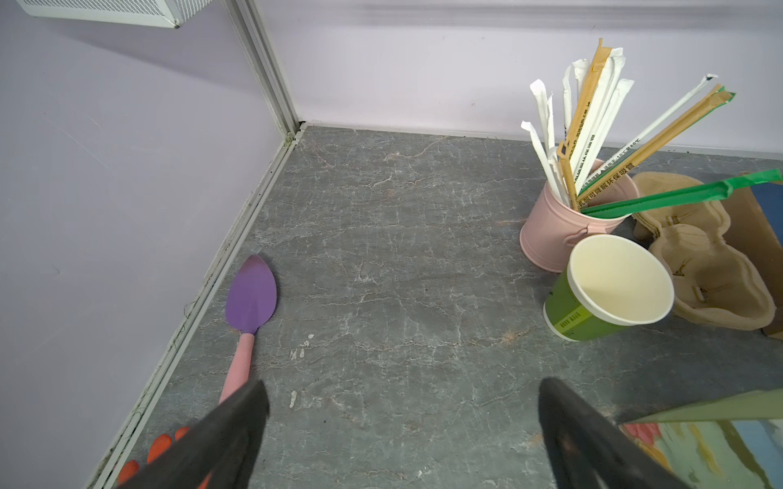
A vertical partition drawn in the image halfway between the purple spatula at (251, 301) and the green paper cup at (613, 291) splits the picture in two. Which part holds the green paper cup at (613, 291): left or right?

right

If the pink cup at (556, 228) and the purple spatula at (251, 301) swapped places, which way would the pink cup at (556, 228) have to move across the image, right or left?

left

If you swept your gaze across the photo from one side edge to the other, which edge, left or right, should you start from to reach the pink cup at (556, 228) as early as possible?

right

From the camera's view, which way, left or right, would the gripper need to slide to meet the green paper cup at (613, 291)?

right

